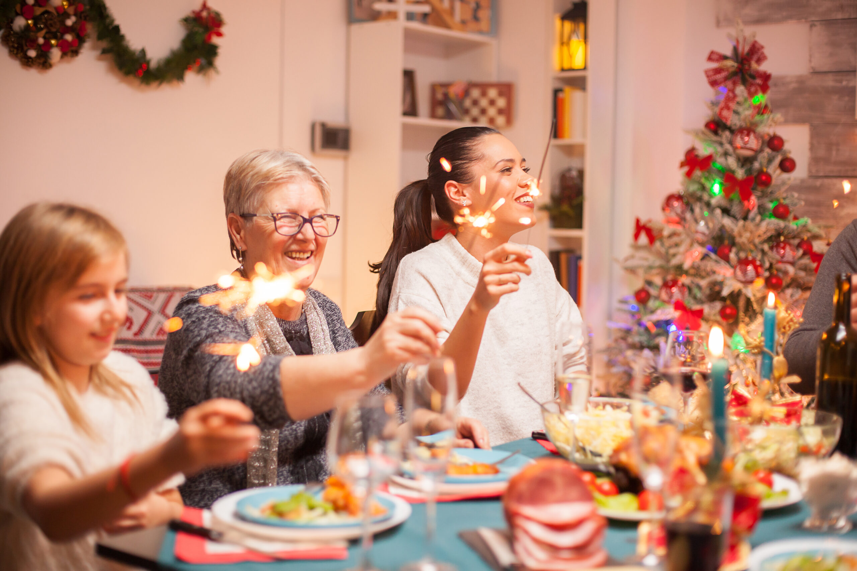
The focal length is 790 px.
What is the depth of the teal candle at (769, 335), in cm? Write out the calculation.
Endpoints: (771, 291), (767, 379)
Physical size ≈ 17.1 cm
Size in pixels = sqrt((771 - 767)^2 + (379 - 291)^2) = 88 px
Depth = focal length * physical size / size in pixels = 790 * 17.1 / 88 = 153.5 cm
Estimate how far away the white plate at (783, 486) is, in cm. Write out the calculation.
Endpoints: (763, 499), (802, 499)
Physical size ≈ 5.9 cm
Size in pixels = 802 - 763 = 39 px
Depth = focal length * physical size / size in pixels = 790 * 5.9 / 39 = 119.5 cm
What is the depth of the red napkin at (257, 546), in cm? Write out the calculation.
Endpoints: (175, 541), (346, 542)
Physical size ≈ 20.8 cm
Size in pixels = sqrt((346 - 175)^2 + (542 - 541)^2) = 171 px
Depth = focal length * physical size / size in pixels = 790 * 20.8 / 171 = 96.1 cm
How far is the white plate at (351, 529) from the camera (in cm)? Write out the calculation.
Endpoints: (210, 512), (411, 512)
Physical size ≈ 25.3 cm
Size in pixels = 411 - 210 = 201 px
Depth = focal length * physical size / size in pixels = 790 * 25.3 / 201 = 99.4 cm
